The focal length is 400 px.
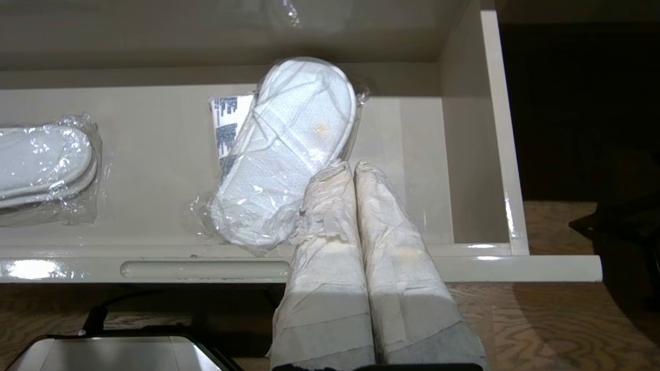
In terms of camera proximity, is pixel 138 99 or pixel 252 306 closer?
pixel 138 99

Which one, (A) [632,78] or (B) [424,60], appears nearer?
(B) [424,60]

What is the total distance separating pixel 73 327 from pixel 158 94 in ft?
1.967

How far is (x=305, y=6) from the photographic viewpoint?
0.447 metres

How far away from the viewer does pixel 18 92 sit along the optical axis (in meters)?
0.544

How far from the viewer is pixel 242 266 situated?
12.64 inches

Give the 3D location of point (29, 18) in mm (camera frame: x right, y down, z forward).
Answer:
(-349, -194, 449)

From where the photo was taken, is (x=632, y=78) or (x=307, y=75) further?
(x=632, y=78)

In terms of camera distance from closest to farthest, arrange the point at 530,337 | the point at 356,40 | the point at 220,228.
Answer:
1. the point at 220,228
2. the point at 356,40
3. the point at 530,337

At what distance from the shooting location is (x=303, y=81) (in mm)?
481

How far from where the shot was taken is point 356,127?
0.529 m

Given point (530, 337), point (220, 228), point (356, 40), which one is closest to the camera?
point (220, 228)

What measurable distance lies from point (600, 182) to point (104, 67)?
101.5 cm

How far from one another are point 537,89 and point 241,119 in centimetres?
80.2

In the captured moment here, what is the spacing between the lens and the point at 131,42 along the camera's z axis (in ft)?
1.639

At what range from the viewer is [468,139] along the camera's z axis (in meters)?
0.443

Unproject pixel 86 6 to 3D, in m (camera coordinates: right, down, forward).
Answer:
(-0.271, -0.199, 0.434)

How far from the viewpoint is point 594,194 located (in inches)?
35.57

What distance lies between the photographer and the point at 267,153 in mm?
431

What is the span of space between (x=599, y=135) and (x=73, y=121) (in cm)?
107.1

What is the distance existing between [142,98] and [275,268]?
14.29 inches

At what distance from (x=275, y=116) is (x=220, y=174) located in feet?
0.384

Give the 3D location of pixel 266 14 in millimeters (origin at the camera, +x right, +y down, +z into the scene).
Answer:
(-73, -196, 458)
